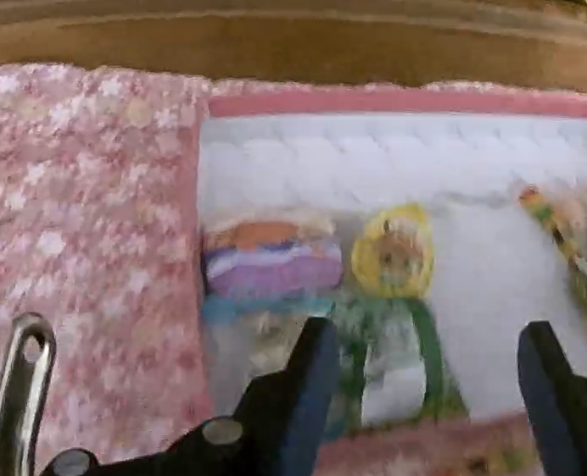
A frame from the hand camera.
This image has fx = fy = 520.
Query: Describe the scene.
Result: Several colourful packets lie together, with patterned pink material around them and brown wood along the top. Dark gripper fingers reach in from the bottom, and a shiny metal handle is visible at the left. The photo is rather blurry.
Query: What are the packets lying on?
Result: They are lying on a white surface with a pink border.
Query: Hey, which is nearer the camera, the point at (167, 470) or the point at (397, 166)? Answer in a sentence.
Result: It's the point at (167, 470).
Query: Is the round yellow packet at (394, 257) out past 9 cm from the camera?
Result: Yes.
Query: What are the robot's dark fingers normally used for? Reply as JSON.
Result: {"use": "gripping and picking up objects"}
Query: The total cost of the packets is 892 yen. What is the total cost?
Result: The total cost is 892 yen.
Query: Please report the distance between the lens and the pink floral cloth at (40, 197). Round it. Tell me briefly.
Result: Estimated at 25 cm.
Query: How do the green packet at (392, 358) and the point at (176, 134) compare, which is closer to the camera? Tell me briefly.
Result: The green packet at (392, 358), by the look of it.
